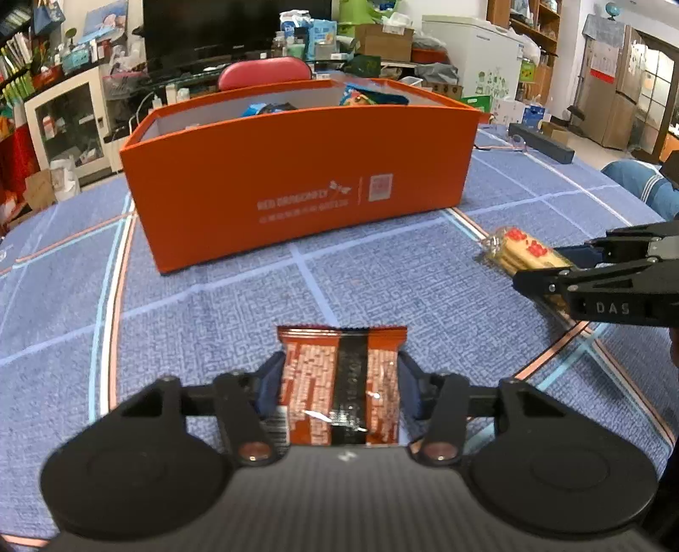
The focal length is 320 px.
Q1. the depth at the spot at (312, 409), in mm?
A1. Somewhere near 120 millimetres.

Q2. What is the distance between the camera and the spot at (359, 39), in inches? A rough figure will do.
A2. Roughly 53 inches.

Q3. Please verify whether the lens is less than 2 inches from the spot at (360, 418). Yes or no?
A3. no

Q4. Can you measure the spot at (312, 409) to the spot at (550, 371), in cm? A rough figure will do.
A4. approx 14 centimetres

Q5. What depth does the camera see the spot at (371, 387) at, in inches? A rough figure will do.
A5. 5 inches.

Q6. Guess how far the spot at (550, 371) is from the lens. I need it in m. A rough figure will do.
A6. 0.16 metres.

